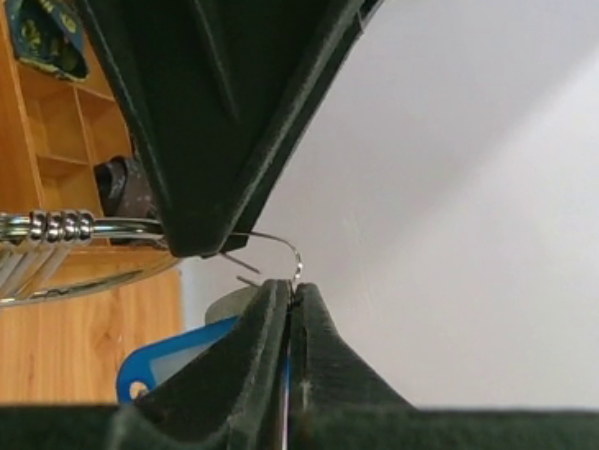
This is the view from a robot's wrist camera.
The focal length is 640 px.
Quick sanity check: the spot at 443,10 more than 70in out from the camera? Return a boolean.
false

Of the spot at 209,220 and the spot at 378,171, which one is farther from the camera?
the spot at 378,171

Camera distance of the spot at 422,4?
about 35.0in

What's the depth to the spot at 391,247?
about 31.0in

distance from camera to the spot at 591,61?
about 30.4in

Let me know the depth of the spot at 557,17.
about 31.8in

